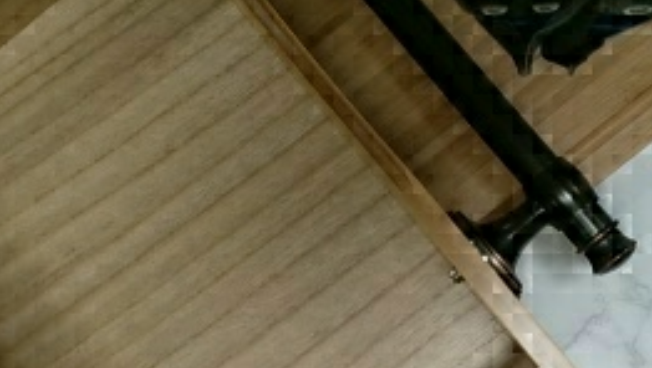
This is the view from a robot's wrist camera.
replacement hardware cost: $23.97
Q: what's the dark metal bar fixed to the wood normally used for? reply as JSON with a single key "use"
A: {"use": "gripping to pull something open or push it shut"}
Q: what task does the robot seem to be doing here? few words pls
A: opening or closing a drawer
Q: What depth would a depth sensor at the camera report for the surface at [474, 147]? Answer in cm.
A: around 42.9 centimeters
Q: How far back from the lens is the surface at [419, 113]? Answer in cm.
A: around 43.6 centimeters
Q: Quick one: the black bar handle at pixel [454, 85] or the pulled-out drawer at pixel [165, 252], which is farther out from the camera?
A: the pulled-out drawer
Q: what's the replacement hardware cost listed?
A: The replacement hardware costs $23.97.
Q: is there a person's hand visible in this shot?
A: No, there's no hand in view.
